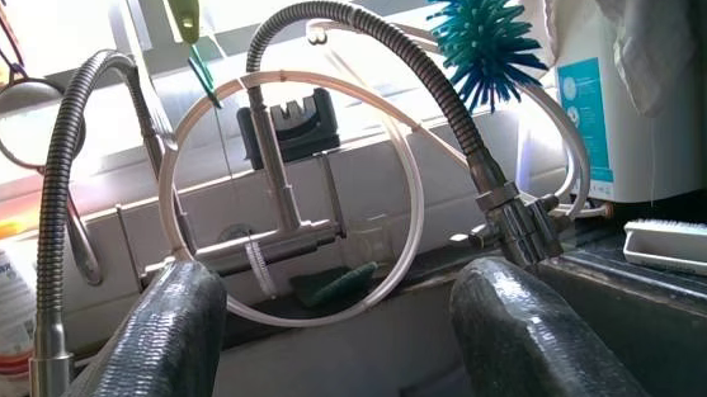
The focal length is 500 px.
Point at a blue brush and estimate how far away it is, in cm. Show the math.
Pixel: (480, 34)
Edge pixels: (438, 45), (523, 11)
Size in the image = √((523 − 438)² + (45 − 11)²) = 92 px
Physical size ≈ 5.4 cm
Depth = focal length × physical size ÷ size in the image = 500 × 5.4 ÷ 92 = 29.3 cm
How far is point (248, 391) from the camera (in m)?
0.45
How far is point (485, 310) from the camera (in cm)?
8.7
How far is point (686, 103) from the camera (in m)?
0.35
